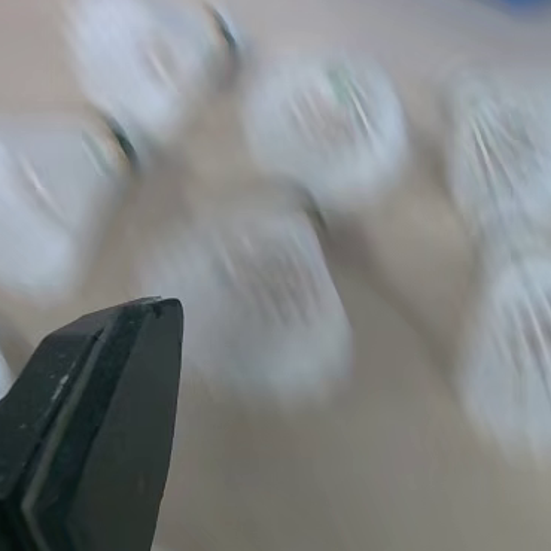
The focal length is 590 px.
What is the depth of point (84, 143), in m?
0.231
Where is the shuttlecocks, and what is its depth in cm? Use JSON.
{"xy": [322, 125], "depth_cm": 24.3}
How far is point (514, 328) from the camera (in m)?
0.187
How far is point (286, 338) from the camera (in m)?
0.184
